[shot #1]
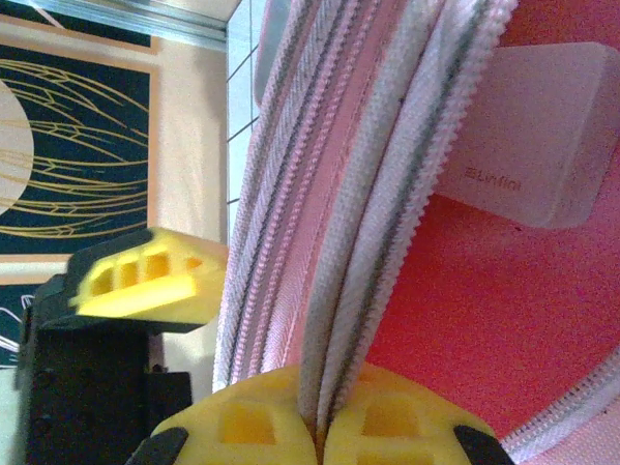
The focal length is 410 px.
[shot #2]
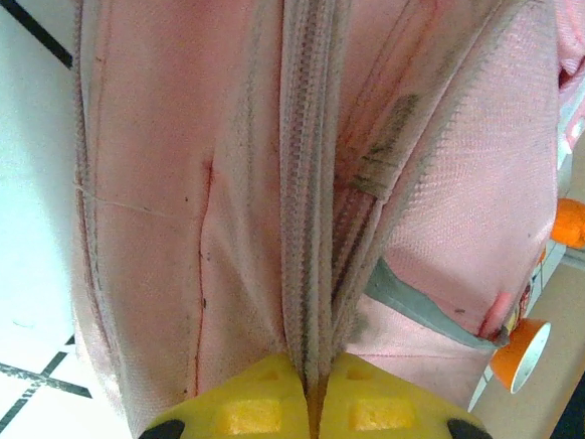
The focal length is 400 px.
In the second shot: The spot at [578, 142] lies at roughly 57.5 cm from the camera.
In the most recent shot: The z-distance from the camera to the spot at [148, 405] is 13.1 cm.
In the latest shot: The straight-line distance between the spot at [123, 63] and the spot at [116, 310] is 7.9 cm.
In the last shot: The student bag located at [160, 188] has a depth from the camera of 13.3 cm.
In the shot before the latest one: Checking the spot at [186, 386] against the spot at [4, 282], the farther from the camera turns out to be the spot at [4, 282].
